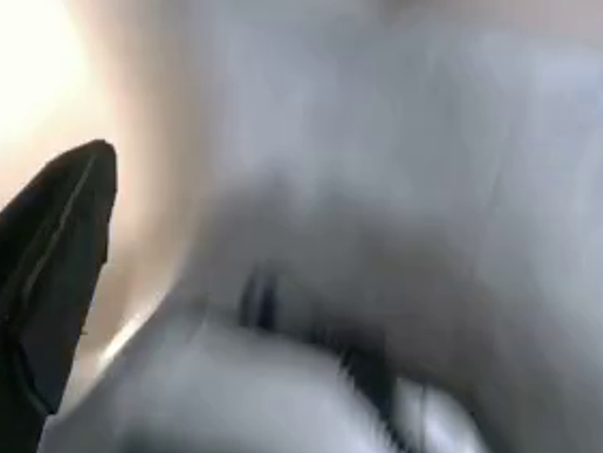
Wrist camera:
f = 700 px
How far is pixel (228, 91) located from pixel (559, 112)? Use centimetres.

36.8 centimetres

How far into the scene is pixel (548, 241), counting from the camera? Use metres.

0.724 metres

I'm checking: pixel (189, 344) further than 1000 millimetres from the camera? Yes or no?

no

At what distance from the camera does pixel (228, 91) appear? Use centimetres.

80.9 centimetres

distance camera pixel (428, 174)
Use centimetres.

75.7 centimetres

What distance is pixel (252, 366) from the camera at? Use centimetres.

55.5 centimetres

